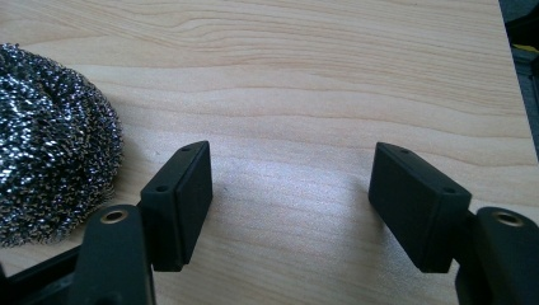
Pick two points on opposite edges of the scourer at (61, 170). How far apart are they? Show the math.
True span ~ 5.7 cm
Opposite edges: (61, 66), (61, 239)
Span in the image = 239 - 66 = 173 px
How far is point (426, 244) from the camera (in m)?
0.067
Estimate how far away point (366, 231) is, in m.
0.101
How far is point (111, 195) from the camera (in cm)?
10.5
